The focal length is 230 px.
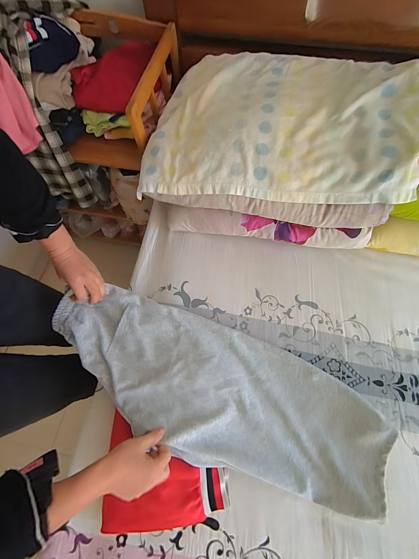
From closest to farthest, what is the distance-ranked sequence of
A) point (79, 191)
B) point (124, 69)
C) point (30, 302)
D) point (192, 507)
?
1. point (192, 507)
2. point (30, 302)
3. point (124, 69)
4. point (79, 191)

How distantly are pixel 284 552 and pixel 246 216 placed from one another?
67.2 cm

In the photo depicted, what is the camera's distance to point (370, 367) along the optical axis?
53.9 cm

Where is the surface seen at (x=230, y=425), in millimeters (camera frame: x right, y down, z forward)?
(45, 292, 479)

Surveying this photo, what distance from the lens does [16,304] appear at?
48.7 centimetres

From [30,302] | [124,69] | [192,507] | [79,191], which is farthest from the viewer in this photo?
[79,191]

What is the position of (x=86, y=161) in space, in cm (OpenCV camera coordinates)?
(-34.1, -33.2, 64.5)

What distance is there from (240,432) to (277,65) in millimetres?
820

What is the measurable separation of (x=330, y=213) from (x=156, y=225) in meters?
0.45

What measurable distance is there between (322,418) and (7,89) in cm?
99.8

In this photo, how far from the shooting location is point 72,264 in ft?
1.55

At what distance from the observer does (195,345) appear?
0.52m

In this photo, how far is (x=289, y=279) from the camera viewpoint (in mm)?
602

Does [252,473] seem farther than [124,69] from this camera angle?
No

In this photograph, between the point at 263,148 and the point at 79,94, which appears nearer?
the point at 263,148

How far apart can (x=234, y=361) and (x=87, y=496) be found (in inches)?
12.49

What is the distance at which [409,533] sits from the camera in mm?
442

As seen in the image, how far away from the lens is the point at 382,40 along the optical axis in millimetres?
524

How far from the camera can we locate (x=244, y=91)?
511 mm

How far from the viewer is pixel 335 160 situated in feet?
1.52

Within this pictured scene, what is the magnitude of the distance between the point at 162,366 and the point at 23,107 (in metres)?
0.66

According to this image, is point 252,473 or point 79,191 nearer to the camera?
point 252,473

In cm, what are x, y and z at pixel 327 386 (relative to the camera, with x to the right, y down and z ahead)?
(26.2, 23.5, 51.4)
